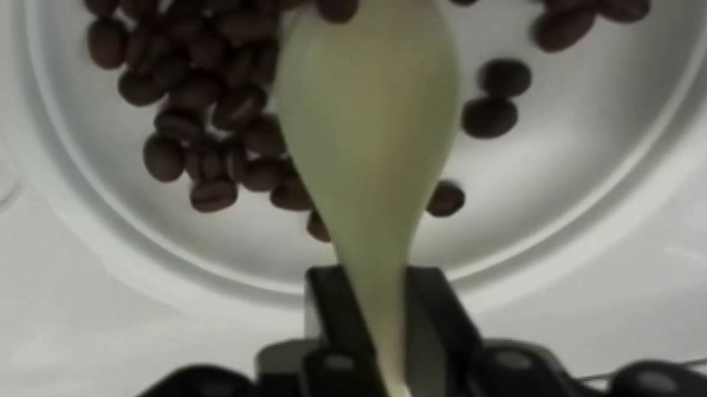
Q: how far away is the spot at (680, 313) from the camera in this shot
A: approx. 235 mm
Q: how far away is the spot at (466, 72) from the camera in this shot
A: approx. 186 mm
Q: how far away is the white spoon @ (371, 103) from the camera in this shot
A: approx. 171 mm
